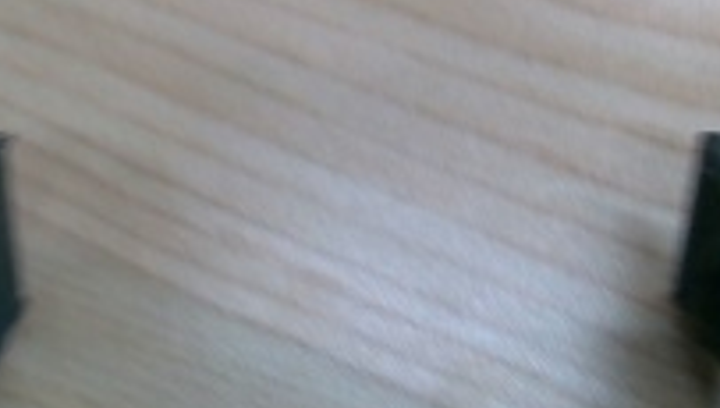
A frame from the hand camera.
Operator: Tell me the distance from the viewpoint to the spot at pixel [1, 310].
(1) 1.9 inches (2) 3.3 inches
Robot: 2
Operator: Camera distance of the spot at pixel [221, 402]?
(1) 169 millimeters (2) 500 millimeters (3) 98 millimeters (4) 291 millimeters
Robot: 3
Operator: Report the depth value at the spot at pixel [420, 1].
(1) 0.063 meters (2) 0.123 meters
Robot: 2
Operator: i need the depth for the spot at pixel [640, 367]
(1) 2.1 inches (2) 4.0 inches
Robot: 2
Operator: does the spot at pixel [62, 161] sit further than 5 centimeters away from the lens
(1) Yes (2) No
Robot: 1
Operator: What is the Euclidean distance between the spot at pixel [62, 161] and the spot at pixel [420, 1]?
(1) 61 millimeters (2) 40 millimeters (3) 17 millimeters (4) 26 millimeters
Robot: 1
